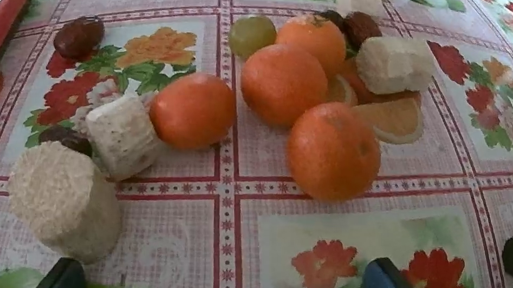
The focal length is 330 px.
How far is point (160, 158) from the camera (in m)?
0.14
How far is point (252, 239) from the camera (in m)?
0.12
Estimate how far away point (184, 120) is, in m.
0.12
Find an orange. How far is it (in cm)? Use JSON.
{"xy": [335, 156], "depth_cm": 10.6}
